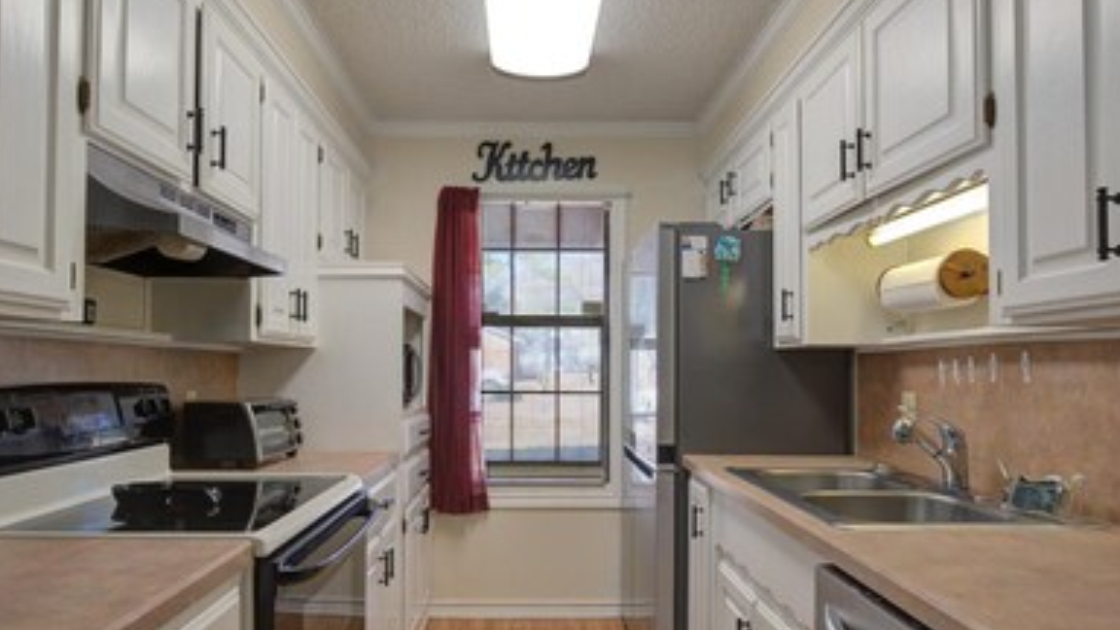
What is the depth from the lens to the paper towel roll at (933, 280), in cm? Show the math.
Edges: (877, 291), (989, 273)
Physical size across the view ≈ 29.1 cm
Apparent size = √((989 - 877)² + (291 - 273)²) = 113 px
Focal length ≈ 790 px
Depth = focal length · physical size / apparent size = 790 · 29.1 / 113 = 203.4 cm
